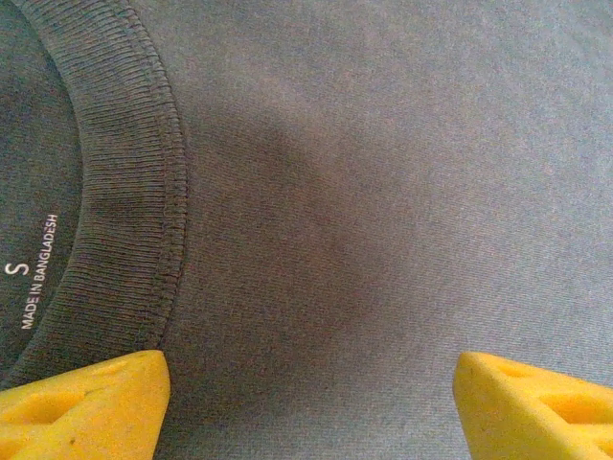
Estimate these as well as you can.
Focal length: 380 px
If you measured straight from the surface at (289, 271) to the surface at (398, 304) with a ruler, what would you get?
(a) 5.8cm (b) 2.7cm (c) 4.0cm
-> c
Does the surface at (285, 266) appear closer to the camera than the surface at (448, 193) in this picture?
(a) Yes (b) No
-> a
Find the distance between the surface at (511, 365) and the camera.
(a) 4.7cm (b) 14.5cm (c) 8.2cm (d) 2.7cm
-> c
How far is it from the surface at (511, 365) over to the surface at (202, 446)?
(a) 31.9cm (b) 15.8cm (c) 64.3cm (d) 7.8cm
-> d
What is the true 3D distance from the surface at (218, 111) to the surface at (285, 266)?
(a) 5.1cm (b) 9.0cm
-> a
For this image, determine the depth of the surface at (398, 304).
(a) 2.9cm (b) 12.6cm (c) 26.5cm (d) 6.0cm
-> b
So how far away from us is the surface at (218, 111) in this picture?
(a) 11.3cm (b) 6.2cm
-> a
